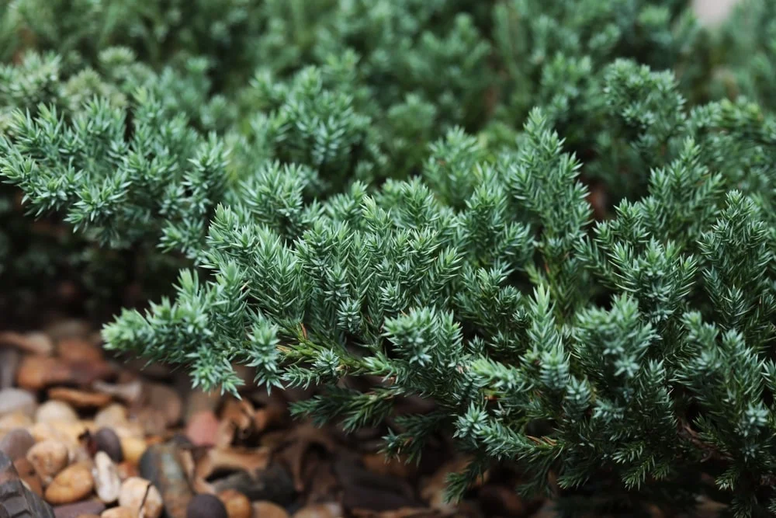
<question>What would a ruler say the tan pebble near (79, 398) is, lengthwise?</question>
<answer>3 centimetres.</answer>
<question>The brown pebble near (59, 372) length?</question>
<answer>5 centimetres.</answer>
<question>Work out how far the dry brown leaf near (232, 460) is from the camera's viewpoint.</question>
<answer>53 centimetres.</answer>
